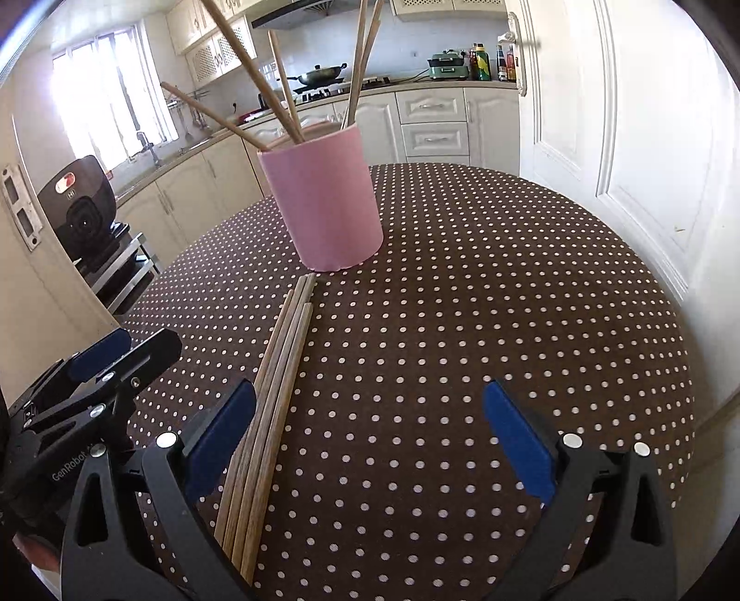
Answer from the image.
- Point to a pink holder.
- [329, 204]
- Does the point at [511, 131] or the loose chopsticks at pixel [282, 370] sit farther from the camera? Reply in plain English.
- Comparing the point at [511, 131] with the loose chopsticks at pixel [282, 370], the object at greater depth is the point at [511, 131].
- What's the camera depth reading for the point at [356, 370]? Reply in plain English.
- The depth of the point at [356, 370] is 164 millimeters.
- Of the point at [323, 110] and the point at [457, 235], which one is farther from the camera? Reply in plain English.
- Of the pair the point at [457, 235] and the point at [323, 110], the one farther out is the point at [323, 110].
